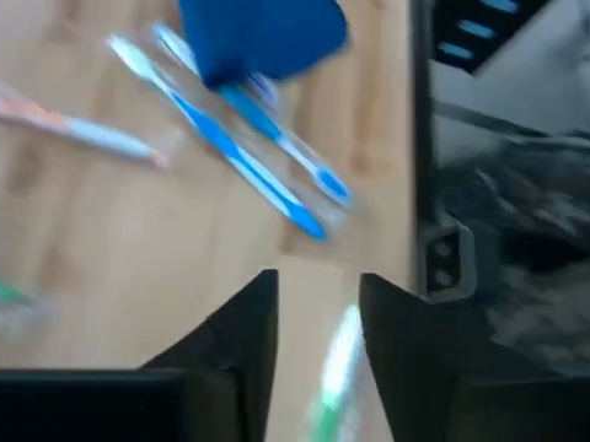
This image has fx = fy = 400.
Find the depth of the green-tipped toothbrush at pixel [333, 367]. I need it in centimeters. A rough figure will do. Say it as you would aloud.
twenty-four centimetres

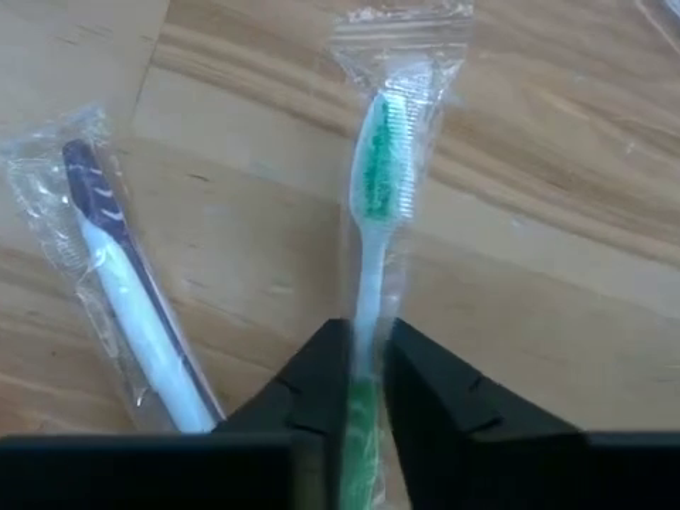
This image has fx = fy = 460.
Find the depth of the spot at [394, 383]. I need it in centimeters. A rough figure will do. Say it as you would aloud.
nine centimetres

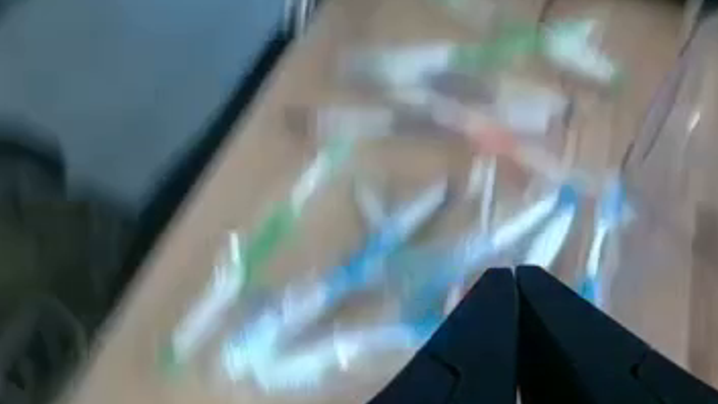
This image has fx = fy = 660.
Find the depth of the toothbrushes at pixel [387, 250]. I need it in centimeters. A rough figure will do. Say it as you would aloud.
thirty-eight centimetres

